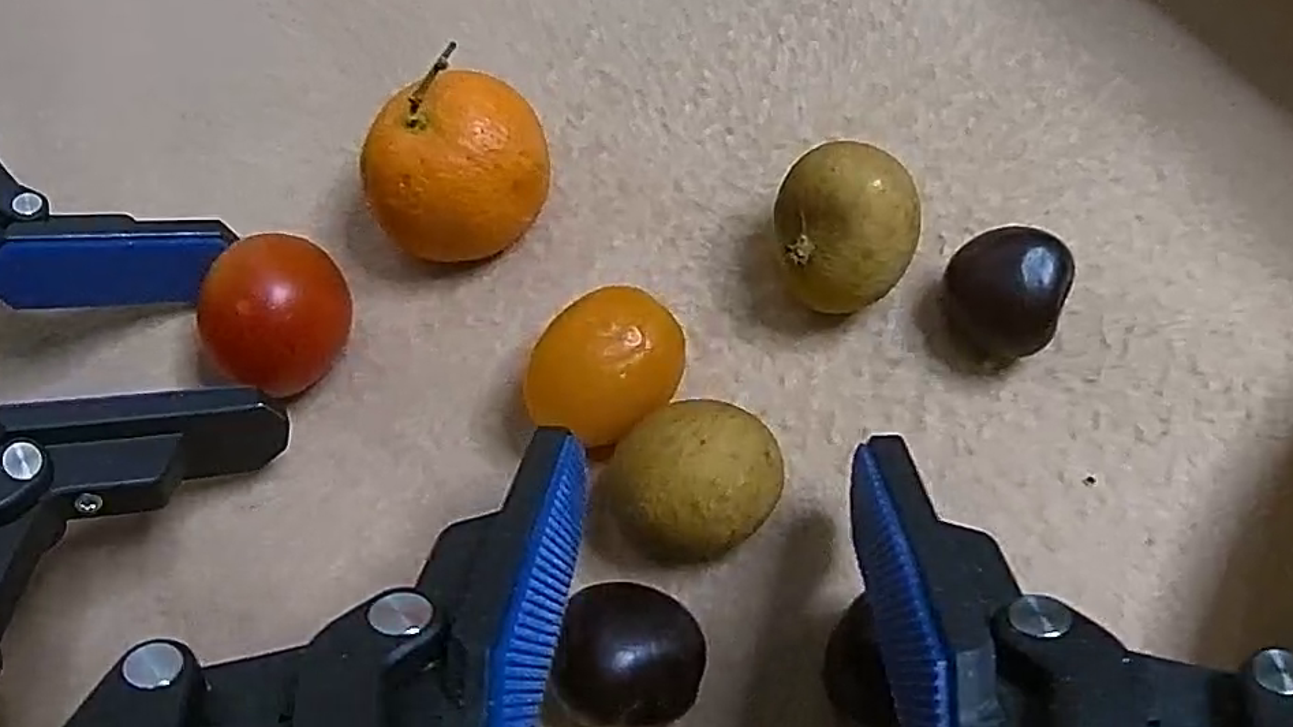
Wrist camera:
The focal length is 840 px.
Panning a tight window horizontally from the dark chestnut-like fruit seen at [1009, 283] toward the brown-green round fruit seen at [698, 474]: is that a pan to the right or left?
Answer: Left
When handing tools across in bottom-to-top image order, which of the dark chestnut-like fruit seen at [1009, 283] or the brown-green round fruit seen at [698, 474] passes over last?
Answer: The dark chestnut-like fruit
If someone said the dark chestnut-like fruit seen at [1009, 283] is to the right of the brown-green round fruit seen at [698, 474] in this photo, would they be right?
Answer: Yes
